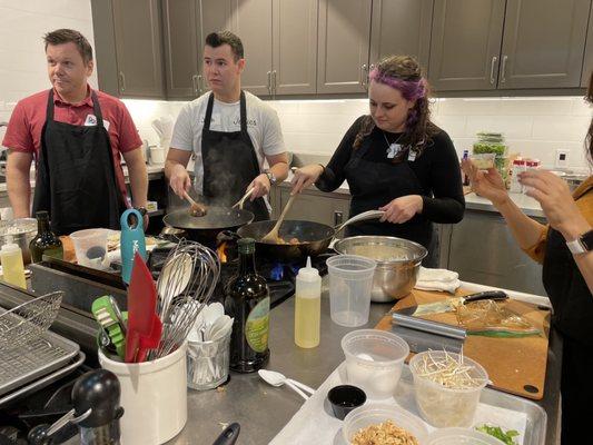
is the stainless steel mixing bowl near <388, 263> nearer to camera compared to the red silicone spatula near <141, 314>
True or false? False
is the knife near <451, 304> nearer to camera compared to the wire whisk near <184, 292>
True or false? False
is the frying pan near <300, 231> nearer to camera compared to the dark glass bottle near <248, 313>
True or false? False
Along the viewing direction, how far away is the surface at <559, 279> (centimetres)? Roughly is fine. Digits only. 161
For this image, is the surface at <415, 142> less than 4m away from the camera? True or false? True
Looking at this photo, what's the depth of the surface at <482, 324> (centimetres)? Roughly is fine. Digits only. 155
